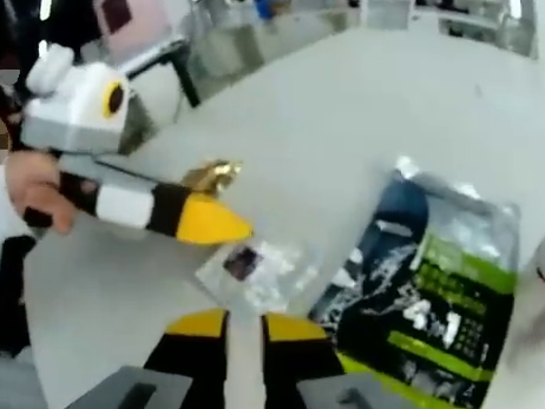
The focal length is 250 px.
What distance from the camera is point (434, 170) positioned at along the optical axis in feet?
0.588

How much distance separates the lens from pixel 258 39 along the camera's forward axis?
2259 mm

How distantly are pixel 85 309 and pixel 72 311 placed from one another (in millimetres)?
20

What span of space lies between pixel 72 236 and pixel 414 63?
632mm

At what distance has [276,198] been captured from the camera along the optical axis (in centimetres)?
20.1

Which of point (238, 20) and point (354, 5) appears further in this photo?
point (238, 20)

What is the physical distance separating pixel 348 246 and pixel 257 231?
2.58 inches

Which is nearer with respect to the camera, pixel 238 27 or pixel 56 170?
pixel 56 170

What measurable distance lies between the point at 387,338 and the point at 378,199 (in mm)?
102

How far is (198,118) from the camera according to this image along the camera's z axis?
0.381 metres

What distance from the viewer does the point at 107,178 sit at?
0.121 metres

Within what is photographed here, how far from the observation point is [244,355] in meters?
0.119

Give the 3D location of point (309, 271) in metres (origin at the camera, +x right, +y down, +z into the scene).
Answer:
(0.023, 0.041, 0.148)

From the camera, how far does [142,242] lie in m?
0.201

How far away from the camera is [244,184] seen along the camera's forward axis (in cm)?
22.4

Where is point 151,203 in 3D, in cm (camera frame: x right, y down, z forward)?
(-6.8, 0.0, 13.1)

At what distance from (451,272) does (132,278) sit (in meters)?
0.224

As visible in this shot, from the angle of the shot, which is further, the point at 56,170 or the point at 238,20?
the point at 238,20

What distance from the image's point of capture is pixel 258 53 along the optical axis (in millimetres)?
2598

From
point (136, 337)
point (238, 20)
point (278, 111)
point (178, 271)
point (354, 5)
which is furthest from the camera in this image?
point (238, 20)

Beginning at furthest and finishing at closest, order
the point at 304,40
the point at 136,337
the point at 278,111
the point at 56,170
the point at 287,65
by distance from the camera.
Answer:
the point at 304,40 > the point at 287,65 > the point at 278,111 > the point at 136,337 > the point at 56,170

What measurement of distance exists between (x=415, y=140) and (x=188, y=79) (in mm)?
599

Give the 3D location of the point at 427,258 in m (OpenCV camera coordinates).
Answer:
(0.093, 0.033, 0.127)
